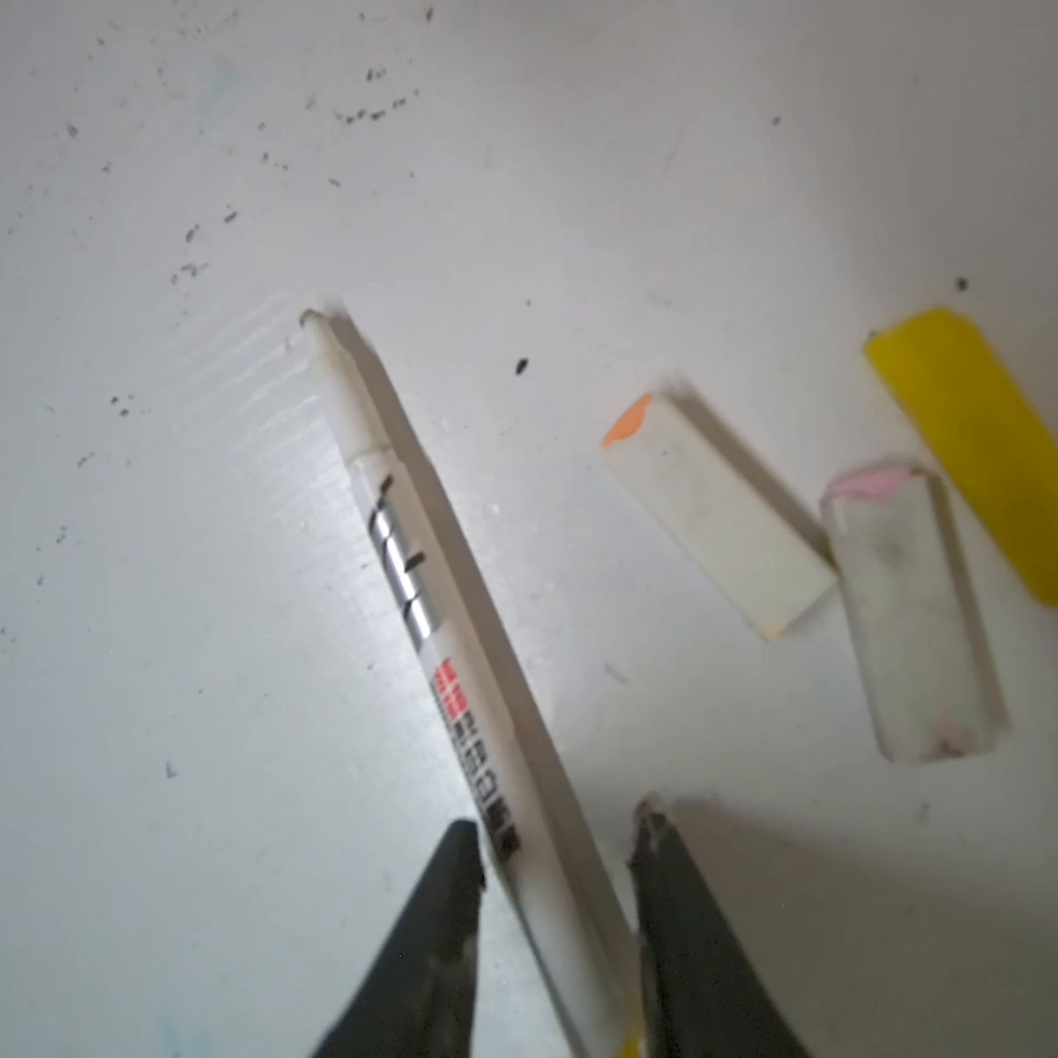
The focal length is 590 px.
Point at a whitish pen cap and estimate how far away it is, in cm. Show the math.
Position in the image: (356, 428)
Edge pixels: (306, 310), (368, 453)
Apparent size = sqrt((368 - 306)^2 + (453 - 310)^2) = 156 px
Actual size: about 2.9 cm
Depth = focal length * actual size / apparent size = 590 * 2.9 / 156 = 11.0 cm
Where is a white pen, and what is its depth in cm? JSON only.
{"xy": [545, 890], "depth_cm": 9.5}
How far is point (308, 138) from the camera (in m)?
0.111
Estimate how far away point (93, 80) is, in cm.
12.2
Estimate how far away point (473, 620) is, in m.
0.104
